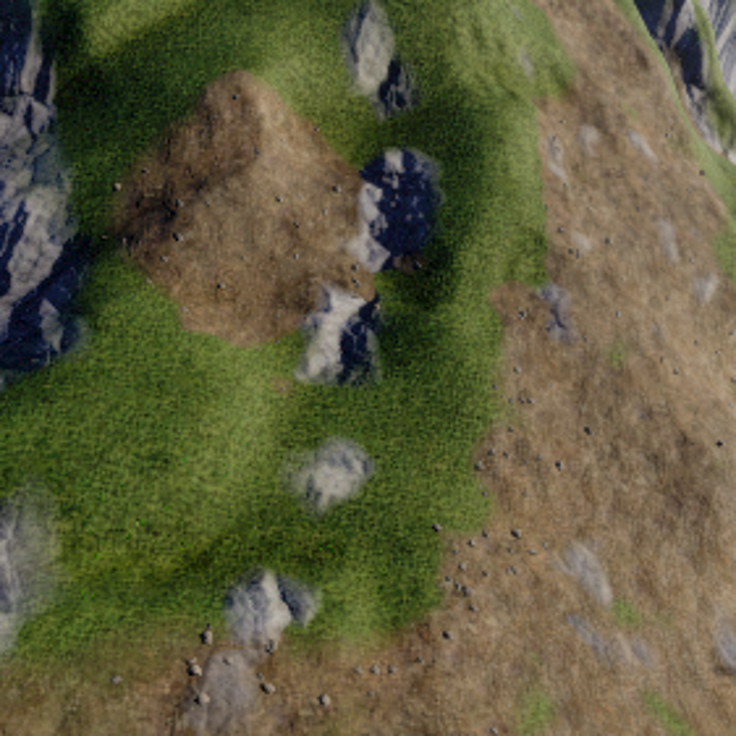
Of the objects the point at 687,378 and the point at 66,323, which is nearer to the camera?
the point at 66,323

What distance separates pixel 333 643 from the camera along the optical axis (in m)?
19.6

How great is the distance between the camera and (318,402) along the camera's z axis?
25.9 meters

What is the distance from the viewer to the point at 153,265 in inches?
1083

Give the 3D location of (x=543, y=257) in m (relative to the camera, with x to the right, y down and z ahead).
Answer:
(6.28, -3.75, 31.38)

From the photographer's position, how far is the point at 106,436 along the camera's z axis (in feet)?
74.0

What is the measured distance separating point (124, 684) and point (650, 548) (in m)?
16.5

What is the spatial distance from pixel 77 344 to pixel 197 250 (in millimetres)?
5643

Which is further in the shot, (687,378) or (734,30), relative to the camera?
(734,30)

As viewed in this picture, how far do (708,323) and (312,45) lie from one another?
60.9ft

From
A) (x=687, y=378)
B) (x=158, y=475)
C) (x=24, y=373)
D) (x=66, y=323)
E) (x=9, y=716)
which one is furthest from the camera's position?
(x=687, y=378)

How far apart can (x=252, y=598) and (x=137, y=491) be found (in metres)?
4.44

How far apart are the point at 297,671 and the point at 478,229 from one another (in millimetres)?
17985

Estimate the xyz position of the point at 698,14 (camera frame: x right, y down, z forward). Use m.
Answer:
(18.86, -19.82, 52.39)

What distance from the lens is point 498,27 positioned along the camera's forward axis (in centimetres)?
3681

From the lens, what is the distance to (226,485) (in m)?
23.0

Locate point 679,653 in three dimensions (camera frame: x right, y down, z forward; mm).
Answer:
(8937, 8258, 23453)

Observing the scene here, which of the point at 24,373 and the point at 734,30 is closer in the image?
the point at 24,373

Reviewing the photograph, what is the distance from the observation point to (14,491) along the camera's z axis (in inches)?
828

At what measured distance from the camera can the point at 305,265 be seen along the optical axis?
96.6 feet

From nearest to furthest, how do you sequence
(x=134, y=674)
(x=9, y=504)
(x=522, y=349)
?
1. (x=134, y=674)
2. (x=9, y=504)
3. (x=522, y=349)

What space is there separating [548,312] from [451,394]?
5640mm

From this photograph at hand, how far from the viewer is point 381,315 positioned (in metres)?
28.6
